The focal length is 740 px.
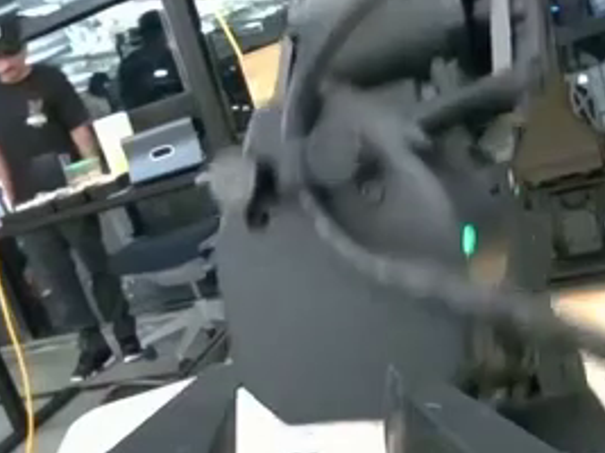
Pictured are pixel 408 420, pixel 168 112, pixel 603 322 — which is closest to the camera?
pixel 408 420

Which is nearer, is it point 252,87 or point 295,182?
point 295,182

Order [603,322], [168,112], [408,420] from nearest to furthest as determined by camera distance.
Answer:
[408,420] < [603,322] < [168,112]

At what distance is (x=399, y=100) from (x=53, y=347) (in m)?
3.797

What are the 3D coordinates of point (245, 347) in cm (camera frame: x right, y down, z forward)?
(-1.4, 2.9, 17.4)

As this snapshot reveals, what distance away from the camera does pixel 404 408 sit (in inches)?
3.68

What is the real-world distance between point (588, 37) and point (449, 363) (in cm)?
370.4

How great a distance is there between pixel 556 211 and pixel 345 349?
567mm

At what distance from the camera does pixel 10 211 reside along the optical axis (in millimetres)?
2288

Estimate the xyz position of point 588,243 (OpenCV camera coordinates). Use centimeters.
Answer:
(25.4, 1.6, 67.6)

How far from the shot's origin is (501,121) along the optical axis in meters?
0.208

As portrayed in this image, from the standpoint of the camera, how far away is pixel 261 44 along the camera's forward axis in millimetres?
1386

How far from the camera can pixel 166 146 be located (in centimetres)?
205.1

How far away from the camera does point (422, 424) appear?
88mm

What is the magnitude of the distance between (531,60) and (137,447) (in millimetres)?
174

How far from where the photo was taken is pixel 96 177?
234.4 cm

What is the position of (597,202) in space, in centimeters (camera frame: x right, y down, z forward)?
(26.1, -2.0, 67.5)

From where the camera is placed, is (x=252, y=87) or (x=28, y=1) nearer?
(x=252, y=87)

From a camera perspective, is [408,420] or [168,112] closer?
[408,420]

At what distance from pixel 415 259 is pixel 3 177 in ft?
7.900

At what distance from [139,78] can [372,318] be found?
10.664 feet

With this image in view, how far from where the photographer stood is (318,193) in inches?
6.66

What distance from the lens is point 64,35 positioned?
355.7cm
